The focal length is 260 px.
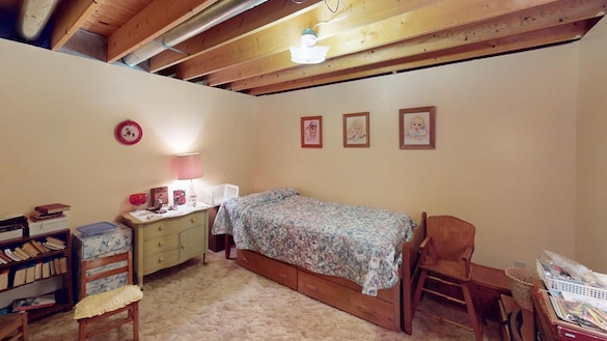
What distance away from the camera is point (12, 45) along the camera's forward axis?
2264 mm

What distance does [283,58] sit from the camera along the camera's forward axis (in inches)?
115

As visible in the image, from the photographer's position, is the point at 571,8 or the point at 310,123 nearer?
the point at 571,8

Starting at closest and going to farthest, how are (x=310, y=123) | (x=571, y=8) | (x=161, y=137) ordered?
1. (x=571, y=8)
2. (x=161, y=137)
3. (x=310, y=123)

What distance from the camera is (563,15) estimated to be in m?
1.91

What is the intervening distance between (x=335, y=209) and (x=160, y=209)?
2160 millimetres

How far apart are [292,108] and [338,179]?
1419mm

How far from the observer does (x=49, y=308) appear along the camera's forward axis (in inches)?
89.7

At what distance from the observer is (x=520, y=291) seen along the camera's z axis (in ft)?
6.13

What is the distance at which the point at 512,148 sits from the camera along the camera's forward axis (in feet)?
8.63

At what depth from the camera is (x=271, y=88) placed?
4303 millimetres

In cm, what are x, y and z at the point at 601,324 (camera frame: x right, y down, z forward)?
(127, 66, 113)

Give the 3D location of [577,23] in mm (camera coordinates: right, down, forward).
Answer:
(2219, -1196, 2159)

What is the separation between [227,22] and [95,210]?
2449 millimetres

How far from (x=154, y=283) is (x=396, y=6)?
349 cm

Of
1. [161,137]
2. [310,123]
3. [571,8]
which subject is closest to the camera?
[571,8]

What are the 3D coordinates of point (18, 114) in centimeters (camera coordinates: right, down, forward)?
(-259, -51, 231)

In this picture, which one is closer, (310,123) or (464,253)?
(464,253)

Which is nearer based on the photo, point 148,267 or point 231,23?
point 231,23

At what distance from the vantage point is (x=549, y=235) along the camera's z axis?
2.51 metres

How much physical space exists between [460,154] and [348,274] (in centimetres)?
180

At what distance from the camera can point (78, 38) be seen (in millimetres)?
2645

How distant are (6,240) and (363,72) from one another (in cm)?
391
